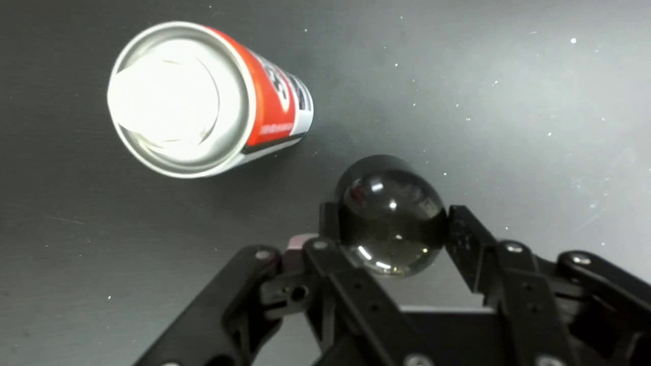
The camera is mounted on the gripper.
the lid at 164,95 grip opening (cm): 3
